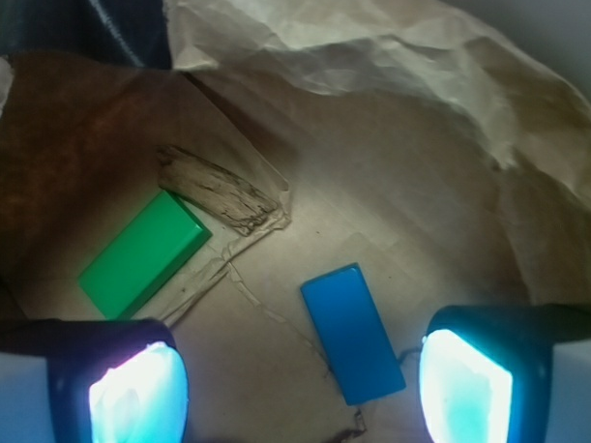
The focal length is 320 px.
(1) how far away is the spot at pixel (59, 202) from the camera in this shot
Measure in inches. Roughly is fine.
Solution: The camera is 6 inches from the spot at pixel (59, 202).
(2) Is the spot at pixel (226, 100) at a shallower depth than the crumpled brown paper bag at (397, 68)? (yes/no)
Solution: no
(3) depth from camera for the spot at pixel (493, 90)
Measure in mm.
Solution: Close to 72 millimetres.
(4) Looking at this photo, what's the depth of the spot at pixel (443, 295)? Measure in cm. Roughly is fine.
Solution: The camera is 16 centimetres from the spot at pixel (443, 295).
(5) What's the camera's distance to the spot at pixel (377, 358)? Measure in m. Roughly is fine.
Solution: Depth: 0.15 metres.
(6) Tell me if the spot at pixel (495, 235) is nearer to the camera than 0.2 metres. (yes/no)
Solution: yes
